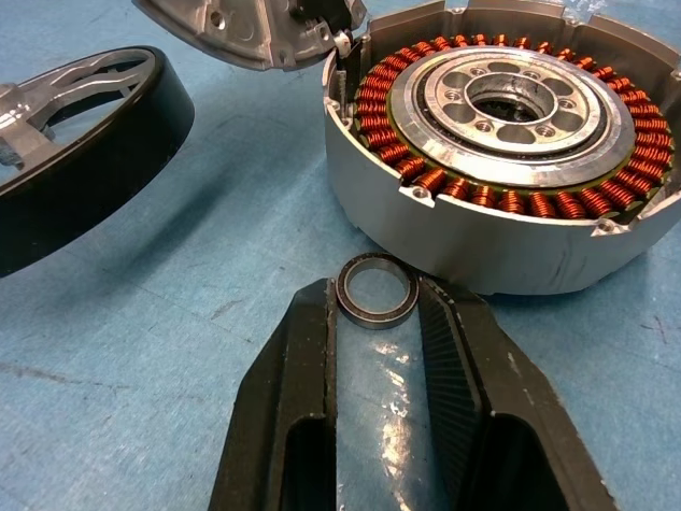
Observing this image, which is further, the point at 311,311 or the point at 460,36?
the point at 460,36

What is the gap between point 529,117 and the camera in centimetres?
11.5

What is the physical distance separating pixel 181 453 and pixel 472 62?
0.120 metres

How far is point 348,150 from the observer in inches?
3.75

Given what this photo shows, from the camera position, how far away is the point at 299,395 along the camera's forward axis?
2.44 inches

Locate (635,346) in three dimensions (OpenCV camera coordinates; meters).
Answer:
(0.069, 0.021, 0.097)

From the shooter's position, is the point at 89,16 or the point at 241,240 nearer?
the point at 241,240

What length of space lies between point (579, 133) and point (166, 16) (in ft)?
0.336

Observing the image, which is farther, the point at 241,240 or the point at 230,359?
the point at 241,240

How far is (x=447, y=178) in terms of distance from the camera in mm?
97

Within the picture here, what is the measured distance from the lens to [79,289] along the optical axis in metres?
0.107

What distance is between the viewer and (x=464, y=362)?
0.069 meters

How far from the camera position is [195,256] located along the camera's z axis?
0.114 m

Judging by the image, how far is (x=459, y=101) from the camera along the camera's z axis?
10.7cm

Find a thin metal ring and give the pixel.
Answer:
[374,297]

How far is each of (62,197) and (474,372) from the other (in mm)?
82

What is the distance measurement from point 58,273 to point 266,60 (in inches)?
3.09

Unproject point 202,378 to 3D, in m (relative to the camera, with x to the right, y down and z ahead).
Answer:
(-0.030, 0.027, 0.093)
